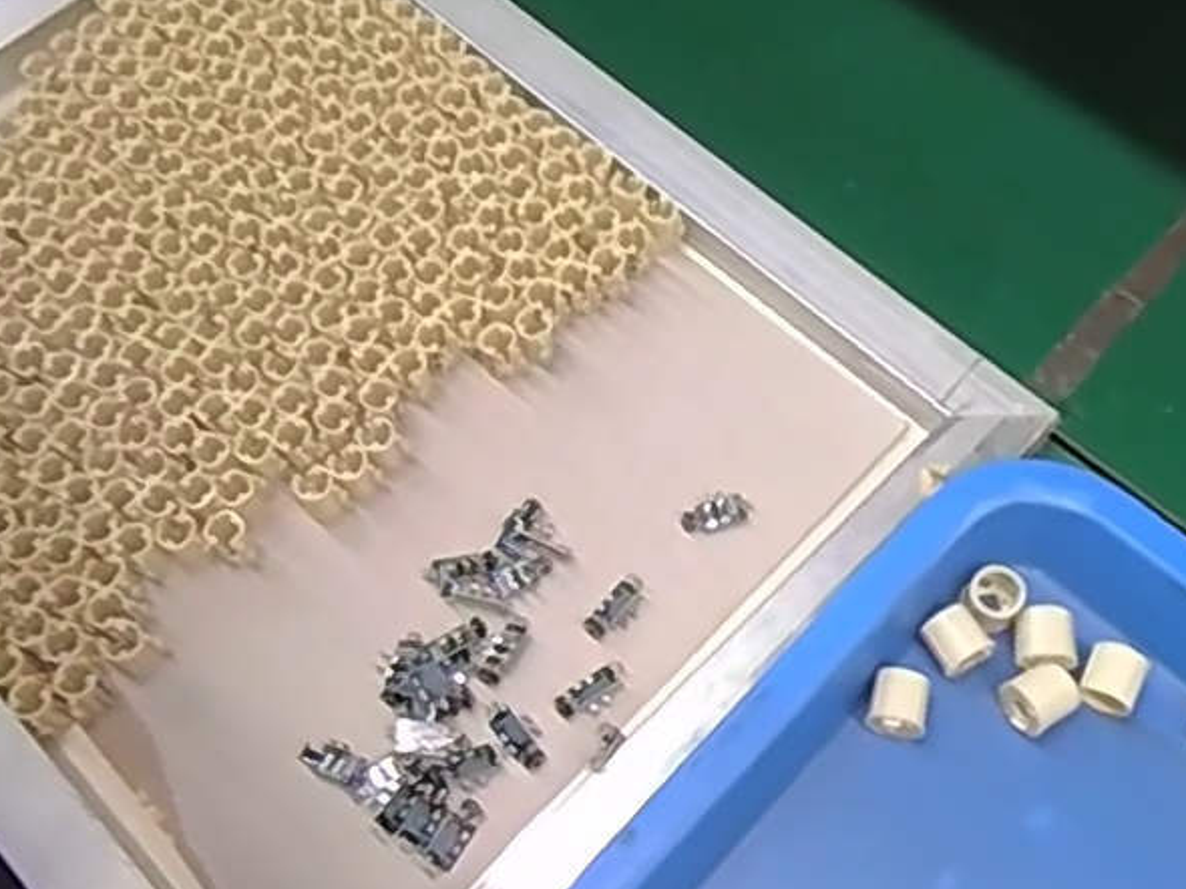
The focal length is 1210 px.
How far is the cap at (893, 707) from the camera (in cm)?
41.1
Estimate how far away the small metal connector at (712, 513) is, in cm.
44.9
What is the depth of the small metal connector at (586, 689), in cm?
42.0
